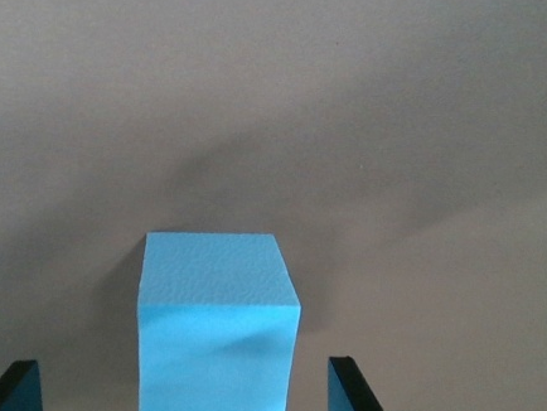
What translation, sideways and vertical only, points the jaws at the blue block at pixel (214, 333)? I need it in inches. right: 0.4 inches / up: 0.4 inches
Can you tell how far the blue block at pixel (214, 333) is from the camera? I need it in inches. 6.5 inches
